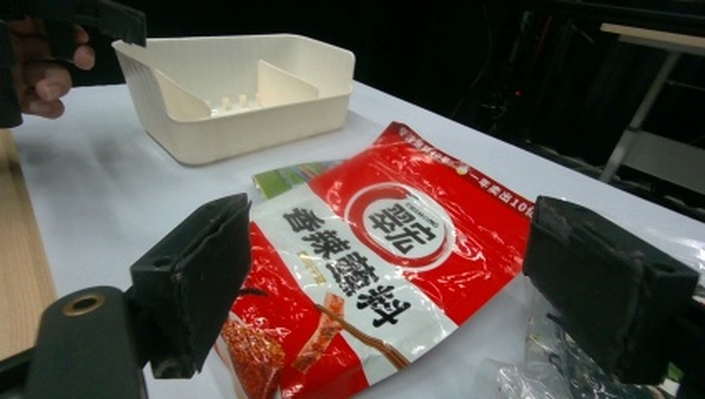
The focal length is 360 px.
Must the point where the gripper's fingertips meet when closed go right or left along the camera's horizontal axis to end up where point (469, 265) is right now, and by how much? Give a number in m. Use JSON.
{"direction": "right", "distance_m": 0.064}

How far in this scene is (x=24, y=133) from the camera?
36.5 centimetres

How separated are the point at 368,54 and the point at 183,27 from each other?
807mm

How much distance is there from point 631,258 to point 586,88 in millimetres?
2248

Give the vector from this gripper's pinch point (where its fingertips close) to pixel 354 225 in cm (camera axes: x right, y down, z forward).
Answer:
(-0.7, 1.2, 14.7)

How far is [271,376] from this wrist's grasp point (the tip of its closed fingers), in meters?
0.098

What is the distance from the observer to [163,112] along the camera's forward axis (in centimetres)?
31.9

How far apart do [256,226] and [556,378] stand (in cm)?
18.4

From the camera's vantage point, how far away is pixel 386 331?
191mm

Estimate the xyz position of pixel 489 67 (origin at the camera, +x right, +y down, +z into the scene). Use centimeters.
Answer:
(55.6, -53.2, 145.3)

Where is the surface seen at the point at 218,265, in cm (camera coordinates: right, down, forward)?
(-2.6, 1.3, 7.1)

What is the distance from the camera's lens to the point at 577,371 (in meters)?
0.165

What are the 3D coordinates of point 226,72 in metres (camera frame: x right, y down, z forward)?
(-0.158, -0.160, 0.456)

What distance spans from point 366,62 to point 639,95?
135.0cm

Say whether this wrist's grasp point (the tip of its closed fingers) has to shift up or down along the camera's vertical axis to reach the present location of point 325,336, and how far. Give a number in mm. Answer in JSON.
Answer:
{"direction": "down", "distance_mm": 62}

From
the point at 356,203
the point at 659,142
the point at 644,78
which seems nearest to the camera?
the point at 356,203

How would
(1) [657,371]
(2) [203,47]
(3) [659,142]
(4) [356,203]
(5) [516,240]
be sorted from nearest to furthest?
(1) [657,371], (5) [516,240], (4) [356,203], (2) [203,47], (3) [659,142]

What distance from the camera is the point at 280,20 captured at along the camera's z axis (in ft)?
4.205

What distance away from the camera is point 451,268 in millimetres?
223

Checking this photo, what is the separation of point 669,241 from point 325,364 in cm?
34.6

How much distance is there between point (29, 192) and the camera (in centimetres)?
28.9

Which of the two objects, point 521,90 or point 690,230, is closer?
point 690,230

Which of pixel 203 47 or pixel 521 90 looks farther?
pixel 521 90

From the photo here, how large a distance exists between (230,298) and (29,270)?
0.255 meters

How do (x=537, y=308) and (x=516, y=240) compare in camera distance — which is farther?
(x=516, y=240)

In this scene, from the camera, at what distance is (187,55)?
1.361 feet

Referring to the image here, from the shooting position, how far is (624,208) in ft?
1.229
